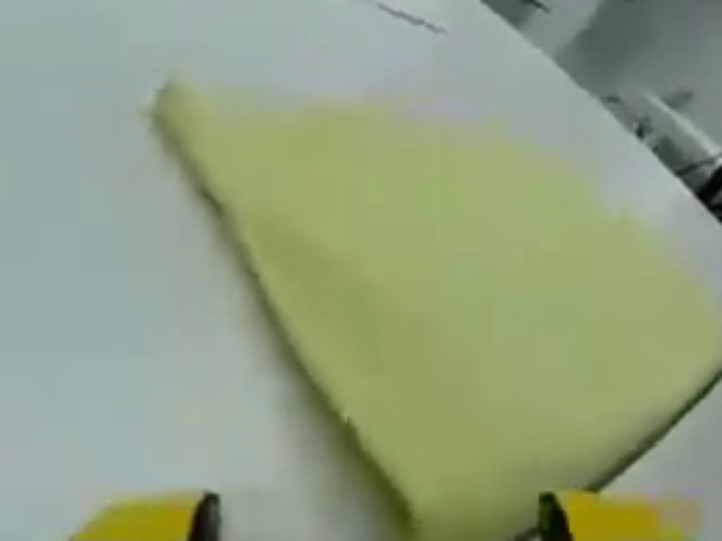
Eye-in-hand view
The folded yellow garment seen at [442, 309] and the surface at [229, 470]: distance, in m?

About 0.113 meters apart.

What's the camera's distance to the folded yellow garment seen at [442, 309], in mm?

Close to 225 millimeters.

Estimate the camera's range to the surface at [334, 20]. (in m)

I'd estimate 0.467 meters.

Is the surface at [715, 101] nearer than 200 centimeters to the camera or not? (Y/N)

N.

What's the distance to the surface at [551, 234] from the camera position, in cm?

Around 33.8 centimeters.

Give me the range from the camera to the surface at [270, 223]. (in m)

Looks like 0.210 meters.

